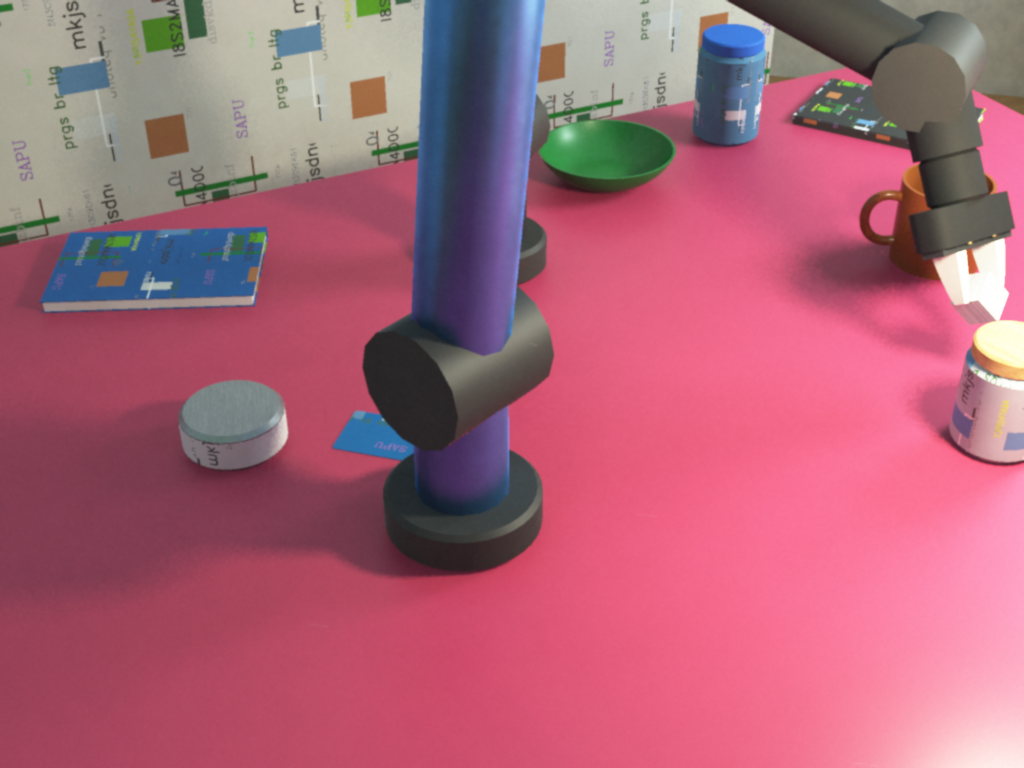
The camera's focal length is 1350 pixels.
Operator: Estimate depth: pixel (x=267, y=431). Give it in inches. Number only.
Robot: 42.2
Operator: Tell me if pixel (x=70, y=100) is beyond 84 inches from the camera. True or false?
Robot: False
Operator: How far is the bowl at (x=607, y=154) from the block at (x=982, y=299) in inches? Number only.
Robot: 21.5
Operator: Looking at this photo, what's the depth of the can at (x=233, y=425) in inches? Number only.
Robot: 42.2
